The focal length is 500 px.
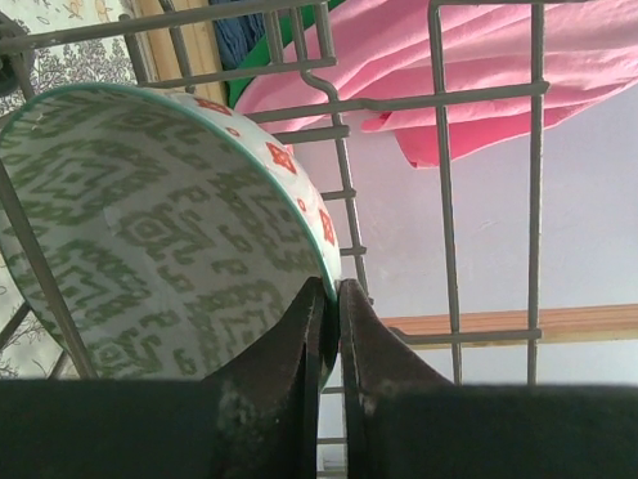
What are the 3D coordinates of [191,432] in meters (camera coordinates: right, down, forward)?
(-0.008, 0.012, 0.033)

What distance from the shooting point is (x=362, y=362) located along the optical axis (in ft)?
0.278

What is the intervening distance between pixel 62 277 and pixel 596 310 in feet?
1.879

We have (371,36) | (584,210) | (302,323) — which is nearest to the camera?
(302,323)

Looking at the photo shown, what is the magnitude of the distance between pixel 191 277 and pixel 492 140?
1.607ft

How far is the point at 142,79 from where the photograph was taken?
0.217 metres

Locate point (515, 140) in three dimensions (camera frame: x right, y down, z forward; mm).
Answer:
(252, -126, 625)

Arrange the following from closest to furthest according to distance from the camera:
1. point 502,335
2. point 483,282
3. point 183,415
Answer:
point 183,415, point 502,335, point 483,282

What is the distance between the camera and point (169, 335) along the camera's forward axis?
0.187 meters

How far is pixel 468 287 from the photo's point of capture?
0.727m

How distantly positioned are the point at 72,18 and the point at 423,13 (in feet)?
0.728

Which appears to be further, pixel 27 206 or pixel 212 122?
pixel 27 206

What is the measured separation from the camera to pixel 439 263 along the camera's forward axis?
28.38 inches

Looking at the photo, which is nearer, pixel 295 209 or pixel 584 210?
pixel 295 209

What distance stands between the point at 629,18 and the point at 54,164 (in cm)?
48.5

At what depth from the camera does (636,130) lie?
0.600 metres

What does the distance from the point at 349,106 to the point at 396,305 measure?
59.3 centimetres

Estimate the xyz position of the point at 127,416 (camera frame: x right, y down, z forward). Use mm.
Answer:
(-12, 11, 33)

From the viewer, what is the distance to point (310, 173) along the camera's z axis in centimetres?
68.5

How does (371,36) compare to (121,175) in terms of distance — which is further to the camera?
(371,36)

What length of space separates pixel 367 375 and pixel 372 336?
1.9cm

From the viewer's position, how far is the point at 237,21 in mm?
375

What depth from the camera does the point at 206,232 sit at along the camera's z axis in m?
0.171
